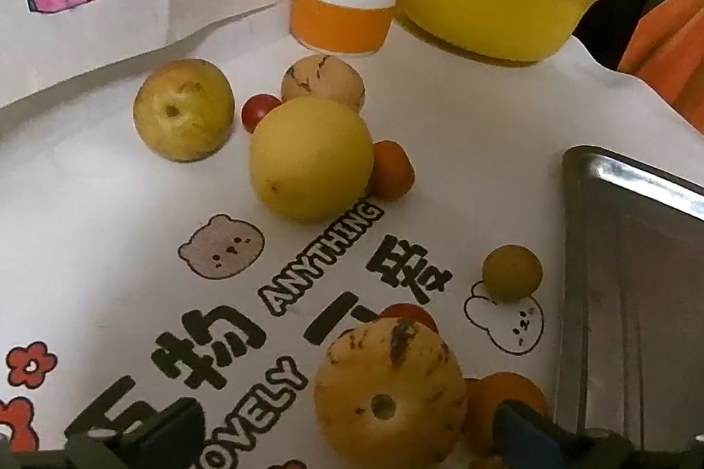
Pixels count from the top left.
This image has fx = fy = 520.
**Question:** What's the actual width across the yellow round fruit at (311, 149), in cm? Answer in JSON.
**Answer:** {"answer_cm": 5.7}

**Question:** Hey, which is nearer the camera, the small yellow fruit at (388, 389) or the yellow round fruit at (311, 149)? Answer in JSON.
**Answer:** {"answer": "small yellow fruit"}

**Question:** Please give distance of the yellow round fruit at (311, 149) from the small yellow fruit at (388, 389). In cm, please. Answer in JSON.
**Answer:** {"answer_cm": 11.3}

